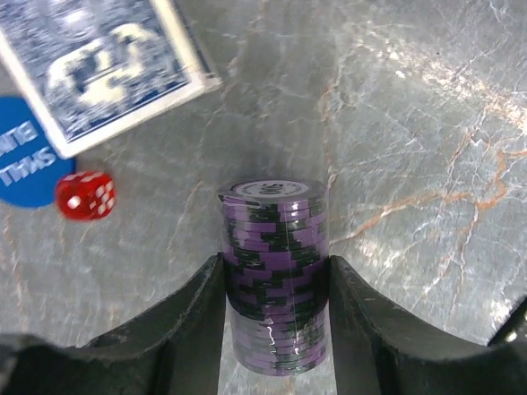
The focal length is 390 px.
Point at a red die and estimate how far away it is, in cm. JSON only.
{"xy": [86, 187], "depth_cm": 15.6}
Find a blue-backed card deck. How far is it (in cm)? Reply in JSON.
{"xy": [105, 58], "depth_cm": 13.6}
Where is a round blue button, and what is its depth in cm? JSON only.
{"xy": [17, 166], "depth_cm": 16.7}
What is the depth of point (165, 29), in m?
0.13
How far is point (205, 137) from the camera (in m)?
0.16
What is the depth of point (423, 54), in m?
0.15
